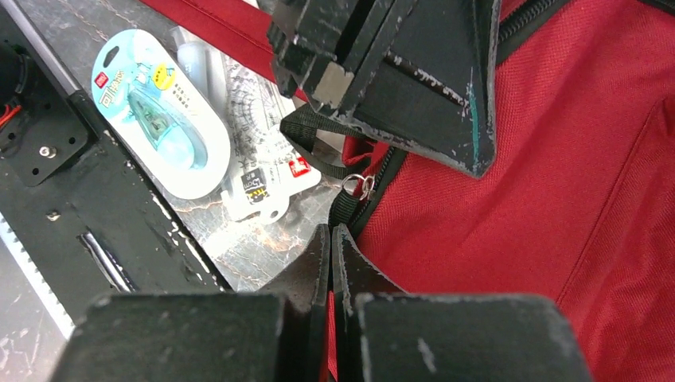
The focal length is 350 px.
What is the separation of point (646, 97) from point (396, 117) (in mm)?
191

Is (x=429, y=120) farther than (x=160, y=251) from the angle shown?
No

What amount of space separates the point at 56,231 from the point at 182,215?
110mm

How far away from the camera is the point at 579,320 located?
20.8cm

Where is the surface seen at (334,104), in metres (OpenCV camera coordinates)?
(0.000, -0.025, 0.099)

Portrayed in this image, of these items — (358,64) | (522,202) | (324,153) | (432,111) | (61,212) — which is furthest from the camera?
(61,212)

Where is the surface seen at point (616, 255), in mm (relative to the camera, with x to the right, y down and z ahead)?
(170, 39, 206)

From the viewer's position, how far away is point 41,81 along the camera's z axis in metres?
0.29

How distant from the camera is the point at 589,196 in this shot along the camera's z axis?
20.2 cm

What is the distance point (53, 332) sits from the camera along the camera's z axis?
0.28 meters

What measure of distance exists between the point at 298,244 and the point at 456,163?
0.16 metres

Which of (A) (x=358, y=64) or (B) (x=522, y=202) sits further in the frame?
(B) (x=522, y=202)

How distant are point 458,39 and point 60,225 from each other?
0.33m

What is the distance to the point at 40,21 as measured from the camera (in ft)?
1.02

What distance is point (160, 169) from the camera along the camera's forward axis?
0.871ft

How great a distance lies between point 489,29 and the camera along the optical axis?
4.42 inches

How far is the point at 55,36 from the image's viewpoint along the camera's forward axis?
309 millimetres

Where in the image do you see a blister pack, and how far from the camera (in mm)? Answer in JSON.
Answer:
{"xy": [159, 111], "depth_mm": 254}
